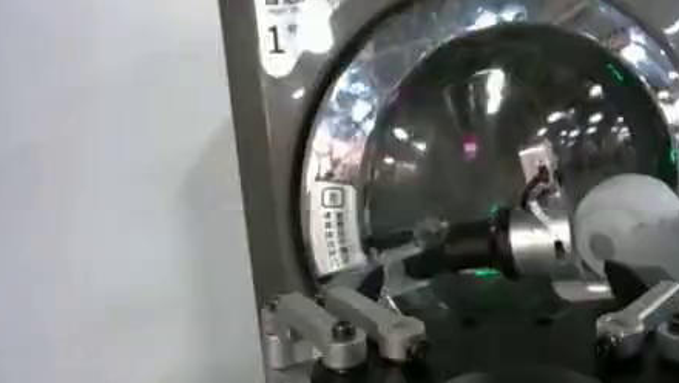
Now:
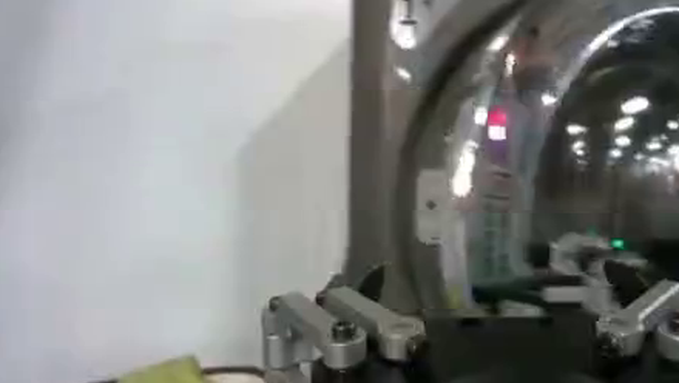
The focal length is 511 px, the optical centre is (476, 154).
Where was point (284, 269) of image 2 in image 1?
[243, 290]
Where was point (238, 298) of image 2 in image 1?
[201, 325]
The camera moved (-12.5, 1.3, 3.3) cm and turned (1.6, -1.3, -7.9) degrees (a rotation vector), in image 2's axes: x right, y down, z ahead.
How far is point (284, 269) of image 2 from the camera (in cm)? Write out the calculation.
Same point in image 1: (243, 290)
Lens distortion: small
Corrected for the turn = (243, 290) rotated by (-1.6, 1.3, 7.9) degrees = (238, 271)
Shift in x = 238 - 284 = -46 px
Pixels from centre = 238 - 476 = -238 px
Depth = (focal length × move right - pixels from centre × move ahead) / shift = (511 × (-12.5) - (-238) × 3.3) / (-46) = (-6387.5 - (-785.4)) / (-46) = -5602.1 / (-46) = 121.8 cm
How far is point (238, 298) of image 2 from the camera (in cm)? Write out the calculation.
Same point in image 1: (201, 325)
Lens distortion: small
Corrected for the turn = (201, 325) rotated by (-1.6, 1.3, 7.9) degrees = (192, 300)
Shift in x = 192 - 238 = -46 px
Pixels from centre = 192 - 476 = -284 px
Depth = (focal length × move right - pixels from centre × move ahead) / shift = (511 × (-12.5) - (-284) × 3.3) / (-46) = (-6387.5 - (-937.2)) / (-46) = -5450.3 / (-46) = 118.5 cm
